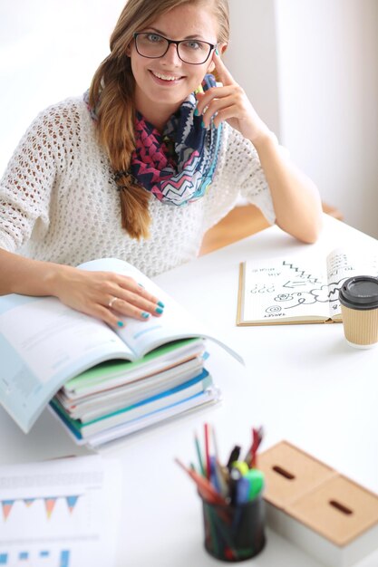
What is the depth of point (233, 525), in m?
1.305
